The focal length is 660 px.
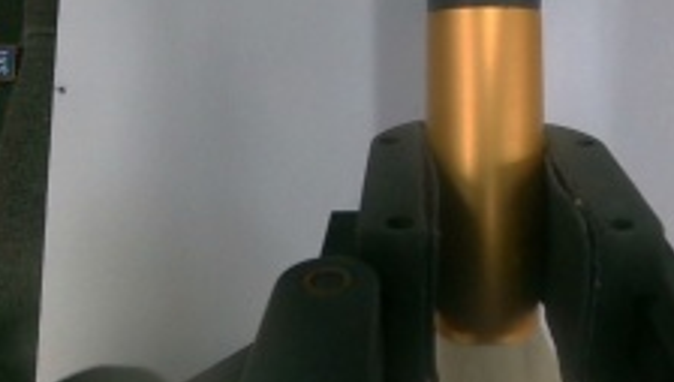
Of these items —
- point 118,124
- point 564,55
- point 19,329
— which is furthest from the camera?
point 19,329

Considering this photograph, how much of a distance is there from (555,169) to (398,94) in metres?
0.082

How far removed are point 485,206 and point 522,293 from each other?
1.1 centimetres

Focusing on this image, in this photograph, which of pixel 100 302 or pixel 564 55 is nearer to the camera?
pixel 564 55

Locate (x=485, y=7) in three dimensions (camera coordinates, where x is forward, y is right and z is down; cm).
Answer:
(7.2, 1.7, -2.1)

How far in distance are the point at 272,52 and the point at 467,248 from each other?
9.9cm

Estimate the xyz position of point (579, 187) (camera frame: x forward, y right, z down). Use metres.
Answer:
(0.072, 0.028, 0.000)

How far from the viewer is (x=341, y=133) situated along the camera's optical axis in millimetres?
159

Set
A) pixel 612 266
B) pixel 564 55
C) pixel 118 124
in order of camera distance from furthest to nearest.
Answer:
1. pixel 118 124
2. pixel 564 55
3. pixel 612 266

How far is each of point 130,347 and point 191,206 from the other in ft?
0.123

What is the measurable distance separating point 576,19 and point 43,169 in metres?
0.167

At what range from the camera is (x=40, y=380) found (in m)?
0.177

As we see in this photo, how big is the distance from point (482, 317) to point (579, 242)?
0.055 ft

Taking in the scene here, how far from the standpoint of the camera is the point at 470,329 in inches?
3.11

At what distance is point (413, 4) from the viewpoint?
0.155 meters

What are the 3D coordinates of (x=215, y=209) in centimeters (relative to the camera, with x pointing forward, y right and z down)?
(16.6, -2.9, 0.4)

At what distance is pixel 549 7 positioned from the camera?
148 millimetres

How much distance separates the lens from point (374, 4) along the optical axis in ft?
0.515

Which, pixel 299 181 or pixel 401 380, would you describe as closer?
pixel 401 380

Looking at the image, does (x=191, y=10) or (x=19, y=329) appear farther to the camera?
(x=19, y=329)

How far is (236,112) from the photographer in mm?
165

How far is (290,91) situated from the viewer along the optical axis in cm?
16.2

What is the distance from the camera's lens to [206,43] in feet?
0.545
